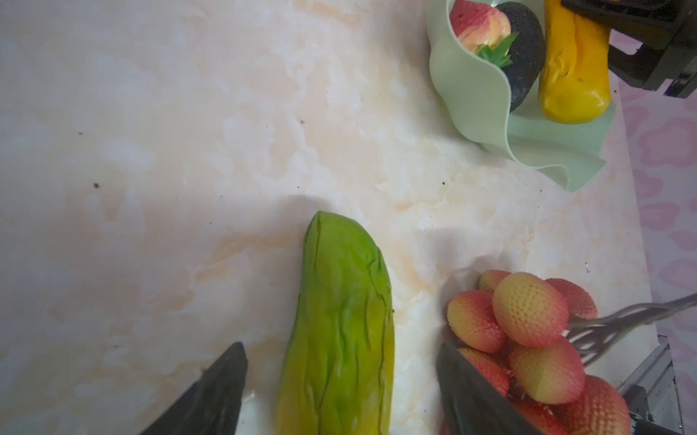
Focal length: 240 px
**How far does the fruit bowl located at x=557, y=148 sit to either side of the jaws?
A: 19 centimeters to the left B: 19 centimeters to the right**
B

**My hand camera: how far up or down to the avocado located at x=528, y=47 from my aim?
A: 11 centimeters up B: 11 centimeters down**
A

**Should you shift left or right to be lined up with the avocado located at x=528, y=47?
A: right B: left**
A

**How much further along its pointing direction must the tool tip go to reach the level of the avocado located at x=528, y=47?
A: 3 centimeters B: 6 centimeters C: 17 centimeters D: 10 centimeters**
C

**what's the forward distance to the fruit bowl from the fingertips along the gripper's axis
A: 27 centimeters B: 15 centimeters**
B

